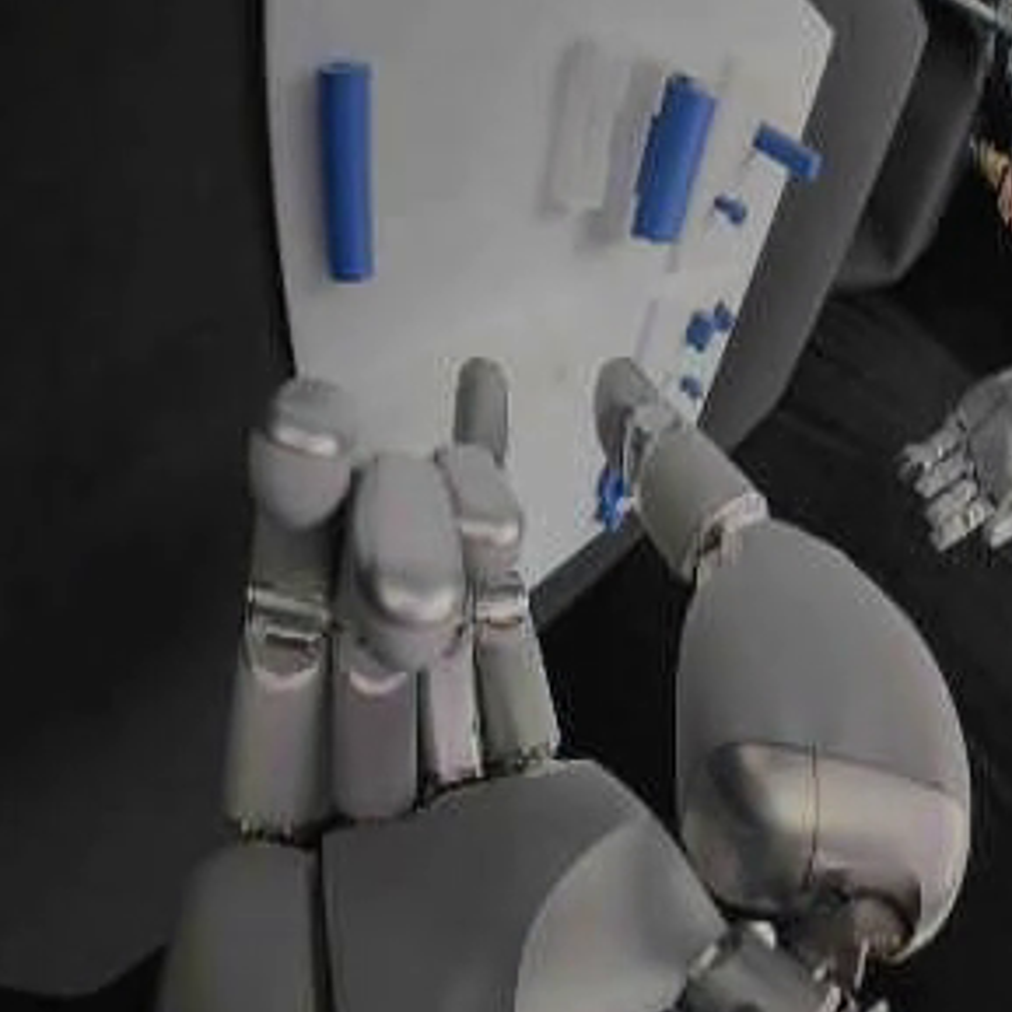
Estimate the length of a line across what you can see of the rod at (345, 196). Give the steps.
Real span ≈ 4.9 cm
Opposite edges: (342, 64), (348, 281)
Span in pixels = √((348 - 342)² + (281 - 64)²) = 217 px
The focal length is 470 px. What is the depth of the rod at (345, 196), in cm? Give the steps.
Distance = focal length × real span / span in pixels = 470 × 4.9 / 217 = 10.6 cm
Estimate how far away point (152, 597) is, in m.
0.14
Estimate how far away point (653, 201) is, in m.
0.19
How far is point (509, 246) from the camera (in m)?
0.18
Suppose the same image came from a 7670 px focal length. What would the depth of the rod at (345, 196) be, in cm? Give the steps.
Distance = focal length × real span / span in pixels = 7670 × 4.9 / 217 = 173.2 cm
